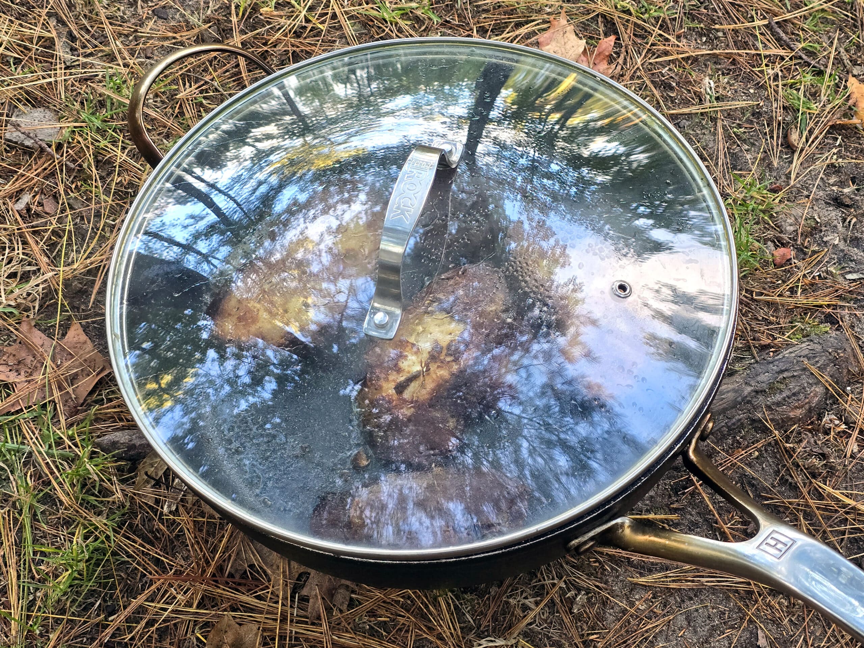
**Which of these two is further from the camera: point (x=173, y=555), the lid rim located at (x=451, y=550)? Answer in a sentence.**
In terms of distance to the camera, between point (x=173, y=555) and the lid rim located at (x=451, y=550) the larger belongs to point (x=173, y=555).

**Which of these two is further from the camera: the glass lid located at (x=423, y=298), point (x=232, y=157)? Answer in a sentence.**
In terms of distance to the camera, between the glass lid located at (x=423, y=298) and point (x=232, y=157) the larger belongs to point (x=232, y=157).

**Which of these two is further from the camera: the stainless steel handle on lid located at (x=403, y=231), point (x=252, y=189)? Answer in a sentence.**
In terms of distance to the camera, between the stainless steel handle on lid located at (x=403, y=231) and point (x=252, y=189) the larger belongs to point (x=252, y=189).

